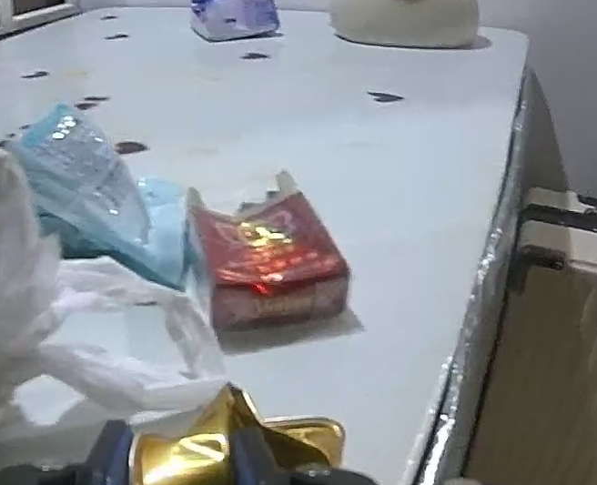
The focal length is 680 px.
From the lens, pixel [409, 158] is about 44 cm away.
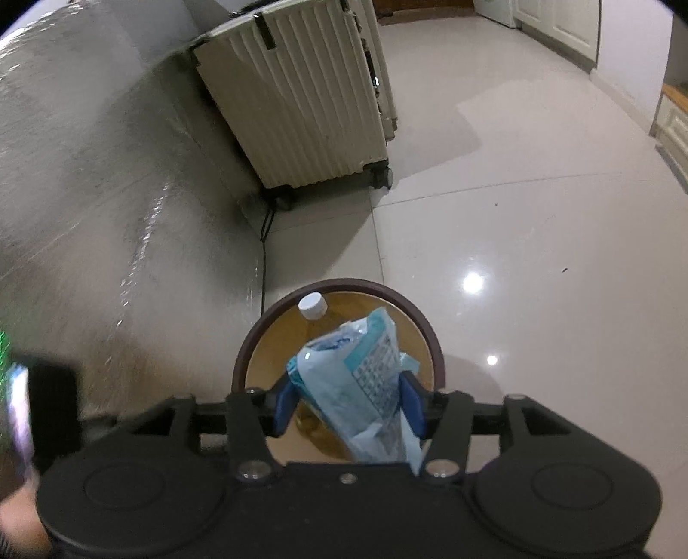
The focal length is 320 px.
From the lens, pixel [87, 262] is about 27 cm away.
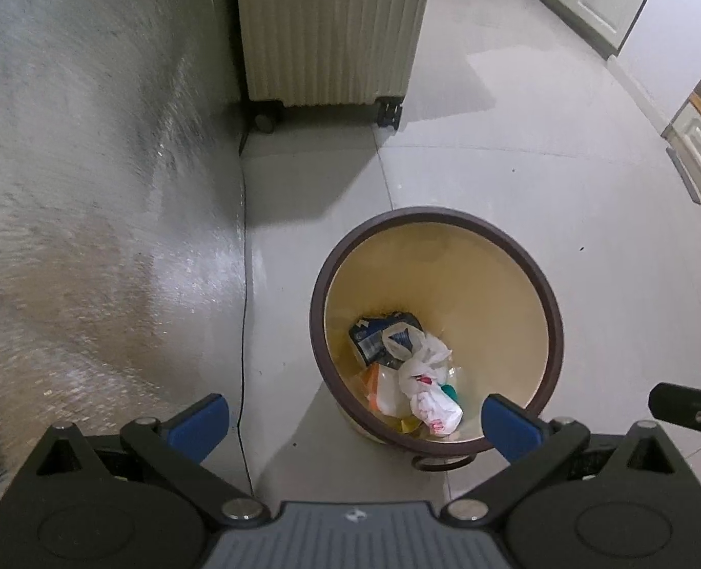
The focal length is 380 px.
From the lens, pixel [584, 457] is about 8 cm away.
